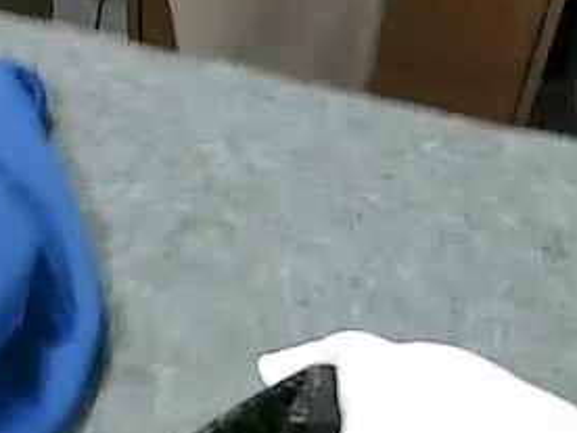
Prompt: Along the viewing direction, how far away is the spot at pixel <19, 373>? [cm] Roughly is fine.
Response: The spot at pixel <19, 373> sits about 34 cm away.

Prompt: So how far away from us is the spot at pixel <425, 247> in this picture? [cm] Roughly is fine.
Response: Roughly 40 cm.

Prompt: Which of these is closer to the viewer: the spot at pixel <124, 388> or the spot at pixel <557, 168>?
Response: It's the spot at pixel <124, 388>.

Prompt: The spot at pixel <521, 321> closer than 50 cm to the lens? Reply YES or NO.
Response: YES.

